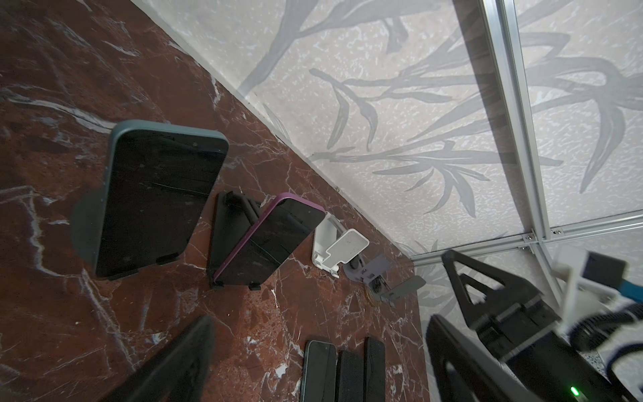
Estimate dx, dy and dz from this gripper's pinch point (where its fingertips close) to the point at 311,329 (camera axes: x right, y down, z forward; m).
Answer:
(-0.014, 0.157, 0.295)

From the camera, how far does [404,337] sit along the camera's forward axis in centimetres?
62.8

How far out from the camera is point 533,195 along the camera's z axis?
20.96 inches

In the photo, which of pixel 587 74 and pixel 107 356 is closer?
pixel 107 356

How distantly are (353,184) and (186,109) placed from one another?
0.420m

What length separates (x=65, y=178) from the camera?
8.55 inches

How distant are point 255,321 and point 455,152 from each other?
0.515 metres

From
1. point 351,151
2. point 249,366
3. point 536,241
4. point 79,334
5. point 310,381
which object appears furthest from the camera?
point 536,241

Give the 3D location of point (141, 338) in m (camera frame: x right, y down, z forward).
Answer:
(-0.178, 0.128, 0.224)

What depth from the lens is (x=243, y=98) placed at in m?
0.461

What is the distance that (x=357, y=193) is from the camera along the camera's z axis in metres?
0.652

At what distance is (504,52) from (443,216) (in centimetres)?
45.8

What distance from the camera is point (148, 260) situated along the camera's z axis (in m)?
0.213

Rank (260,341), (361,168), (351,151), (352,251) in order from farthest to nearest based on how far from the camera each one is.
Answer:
(361,168), (351,151), (352,251), (260,341)

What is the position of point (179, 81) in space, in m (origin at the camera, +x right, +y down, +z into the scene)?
(-0.213, -0.167, 0.340)

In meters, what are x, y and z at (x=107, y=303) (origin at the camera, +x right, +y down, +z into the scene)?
(-0.202, 0.091, 0.213)

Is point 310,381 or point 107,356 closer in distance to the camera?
point 107,356

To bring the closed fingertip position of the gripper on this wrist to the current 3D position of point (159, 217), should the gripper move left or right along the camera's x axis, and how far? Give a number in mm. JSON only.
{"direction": "left", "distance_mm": 130}

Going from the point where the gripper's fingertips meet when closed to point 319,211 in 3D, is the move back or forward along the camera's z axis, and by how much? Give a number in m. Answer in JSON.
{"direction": "forward", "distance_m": 0.166}

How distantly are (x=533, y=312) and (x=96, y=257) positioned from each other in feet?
1.227

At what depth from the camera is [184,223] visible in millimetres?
207

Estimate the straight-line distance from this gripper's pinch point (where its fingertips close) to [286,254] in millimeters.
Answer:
203

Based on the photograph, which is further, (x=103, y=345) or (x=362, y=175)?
(x=362, y=175)

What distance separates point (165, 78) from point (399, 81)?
378 mm

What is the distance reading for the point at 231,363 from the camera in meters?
0.278

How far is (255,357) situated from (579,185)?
77.9 centimetres

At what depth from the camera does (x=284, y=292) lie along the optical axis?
0.369m
